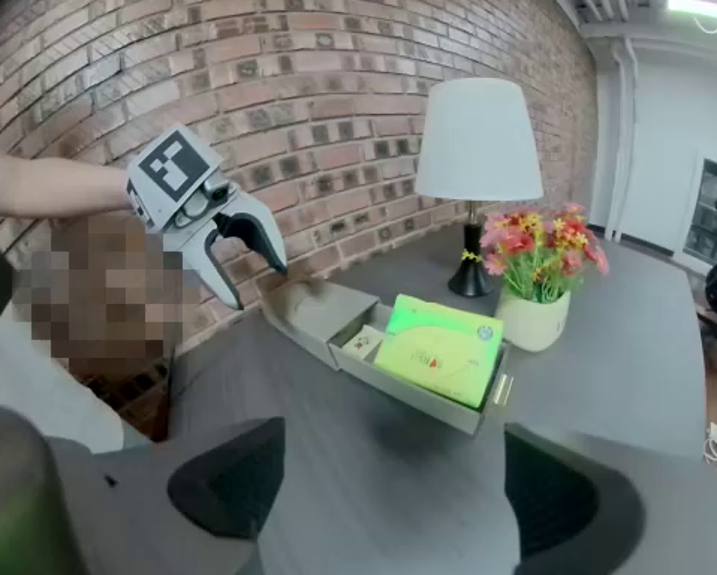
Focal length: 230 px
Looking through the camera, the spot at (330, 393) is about 30 cm away.
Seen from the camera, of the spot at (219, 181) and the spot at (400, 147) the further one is the spot at (400, 147).
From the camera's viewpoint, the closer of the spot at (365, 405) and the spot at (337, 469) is the spot at (337, 469).
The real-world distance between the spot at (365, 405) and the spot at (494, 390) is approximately 16 cm.
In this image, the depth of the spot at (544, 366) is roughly 24 cm.
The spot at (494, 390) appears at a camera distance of 19 cm.
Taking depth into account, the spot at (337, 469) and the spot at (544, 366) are 31 cm apart.
